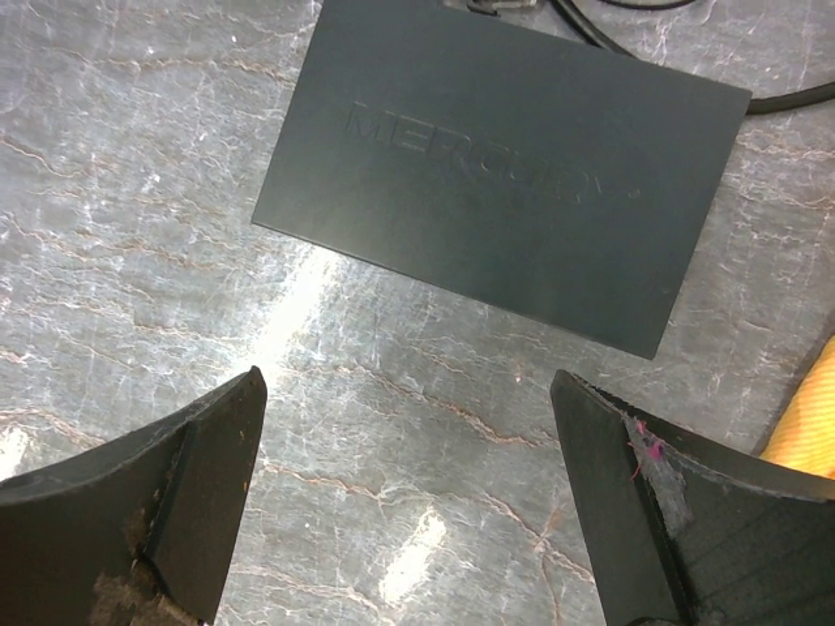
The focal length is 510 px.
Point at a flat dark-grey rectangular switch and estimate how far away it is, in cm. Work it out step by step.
Pixel: (501, 183)
Edges: (293, 90), (702, 226)
Size in pixels = sqrt((702 - 293)^2 + (226 - 90)^2) = 431 px
Actual size: about 15.8 cm
Depth = focal length * actual size / size in pixels = 510 * 15.8 / 431 = 18.7 cm
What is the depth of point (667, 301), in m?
0.179
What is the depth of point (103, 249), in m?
0.231
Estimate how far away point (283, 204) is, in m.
0.195
